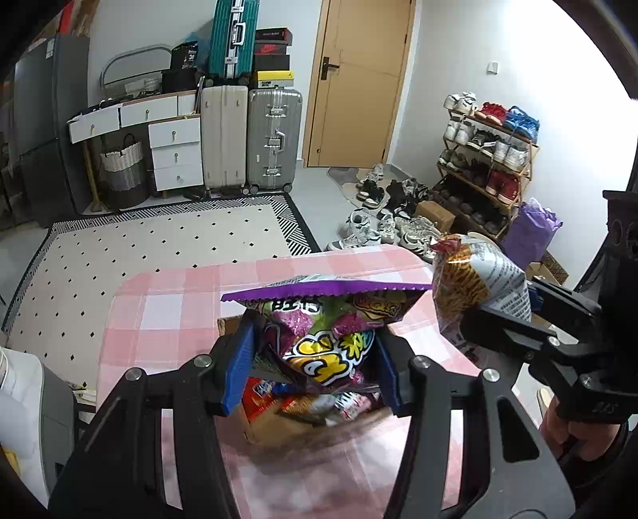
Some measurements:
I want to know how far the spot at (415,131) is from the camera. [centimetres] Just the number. 260.1
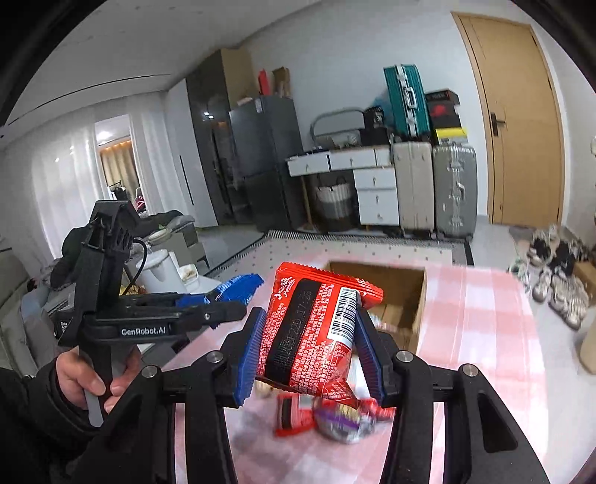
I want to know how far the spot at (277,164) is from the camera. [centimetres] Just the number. 247.1
